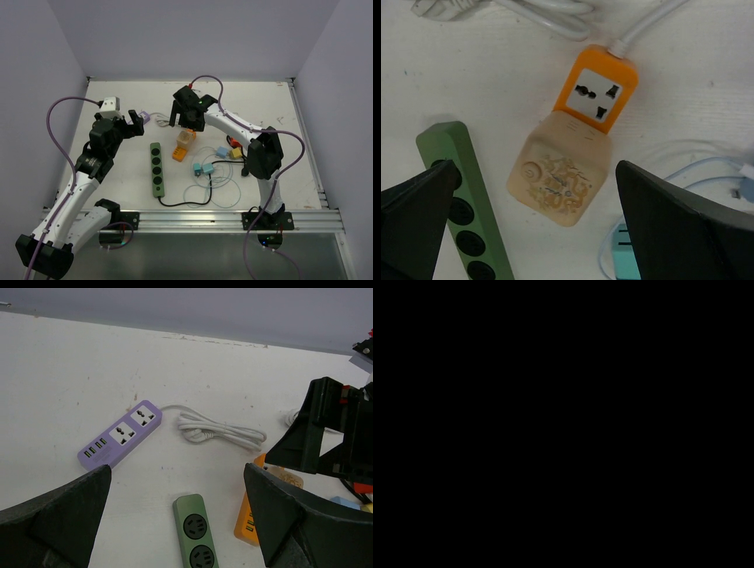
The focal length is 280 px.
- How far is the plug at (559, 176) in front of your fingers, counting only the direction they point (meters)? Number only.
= 0.012
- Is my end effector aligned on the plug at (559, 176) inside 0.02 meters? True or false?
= false
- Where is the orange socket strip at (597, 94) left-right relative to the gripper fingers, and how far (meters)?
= 0.046 to the right
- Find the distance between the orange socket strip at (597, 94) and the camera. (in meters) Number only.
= 0.213
